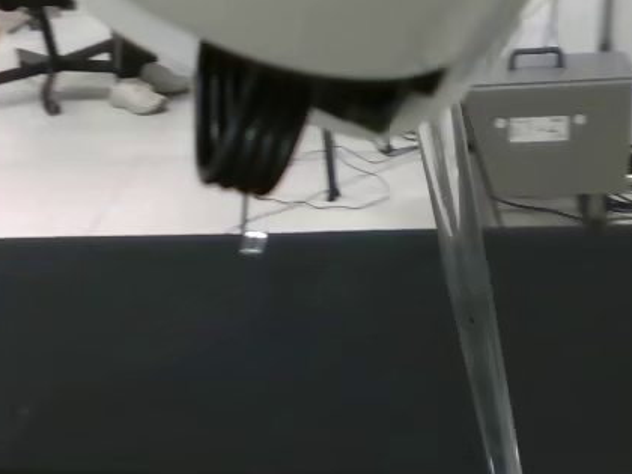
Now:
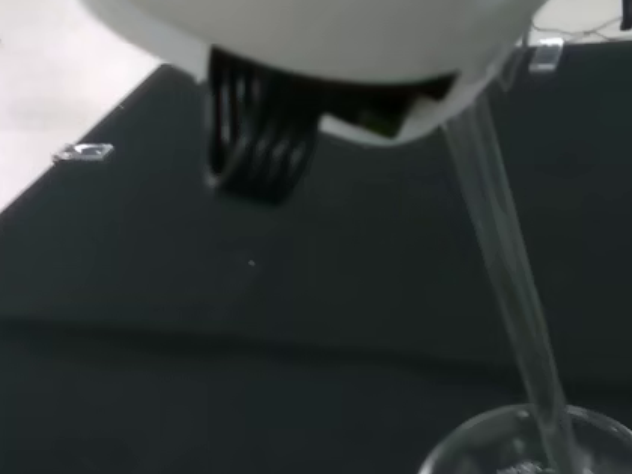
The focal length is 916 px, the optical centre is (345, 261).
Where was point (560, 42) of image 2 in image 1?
[262, 235]
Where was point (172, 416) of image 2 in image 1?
out of view
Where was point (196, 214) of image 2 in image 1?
out of view
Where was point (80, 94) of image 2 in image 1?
out of view
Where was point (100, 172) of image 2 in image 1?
out of view
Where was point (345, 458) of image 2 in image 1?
out of view
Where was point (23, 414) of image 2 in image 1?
out of view
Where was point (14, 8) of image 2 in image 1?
out of view
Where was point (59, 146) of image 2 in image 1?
out of view
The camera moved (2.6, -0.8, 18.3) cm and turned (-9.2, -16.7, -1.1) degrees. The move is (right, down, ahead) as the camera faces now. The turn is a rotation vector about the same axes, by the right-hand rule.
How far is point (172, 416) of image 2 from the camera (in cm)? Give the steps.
In image 1: out of view, so can't triangulate
Estimated depth: about 44.3 cm
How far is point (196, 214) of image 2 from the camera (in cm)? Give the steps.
In image 1: out of view, so can't triangulate
Estimated depth: about 58.8 cm
